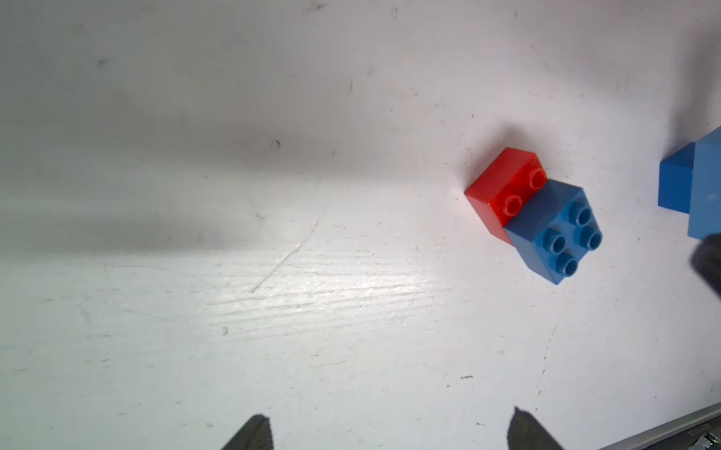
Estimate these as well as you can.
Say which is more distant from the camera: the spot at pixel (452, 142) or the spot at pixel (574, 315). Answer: the spot at pixel (574, 315)
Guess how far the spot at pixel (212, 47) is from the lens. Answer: 0.117 m
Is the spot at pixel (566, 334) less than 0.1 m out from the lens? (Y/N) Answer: N
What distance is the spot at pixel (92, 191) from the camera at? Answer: 0.119 m
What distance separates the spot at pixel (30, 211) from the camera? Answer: 0.117 m
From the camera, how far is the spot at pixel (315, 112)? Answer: 0.131 m
